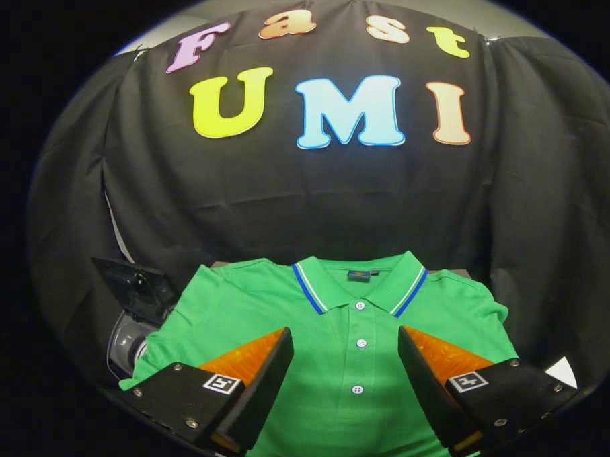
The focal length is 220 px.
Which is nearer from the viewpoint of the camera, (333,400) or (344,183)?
(333,400)

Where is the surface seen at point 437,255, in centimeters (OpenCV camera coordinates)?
(53.4, 12.5, 77.4)

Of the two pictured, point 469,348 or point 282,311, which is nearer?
point 469,348

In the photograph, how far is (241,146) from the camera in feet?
2.340

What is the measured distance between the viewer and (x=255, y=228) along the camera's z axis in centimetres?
82.2

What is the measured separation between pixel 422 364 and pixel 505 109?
96.6 cm

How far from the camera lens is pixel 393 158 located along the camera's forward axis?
2.123ft

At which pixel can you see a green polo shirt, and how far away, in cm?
(344, 338), 17.5 cm

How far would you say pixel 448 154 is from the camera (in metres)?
0.601

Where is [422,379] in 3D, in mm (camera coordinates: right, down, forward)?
(54, 88, 73)

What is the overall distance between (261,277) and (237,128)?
664mm

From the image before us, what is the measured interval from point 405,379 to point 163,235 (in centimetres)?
97.6

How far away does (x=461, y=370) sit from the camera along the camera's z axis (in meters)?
0.063

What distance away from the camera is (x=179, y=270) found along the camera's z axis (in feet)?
2.864

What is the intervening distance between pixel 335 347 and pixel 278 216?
0.666 metres

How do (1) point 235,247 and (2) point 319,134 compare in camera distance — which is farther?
(1) point 235,247

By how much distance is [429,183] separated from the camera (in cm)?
65.9

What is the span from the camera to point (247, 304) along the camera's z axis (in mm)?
227
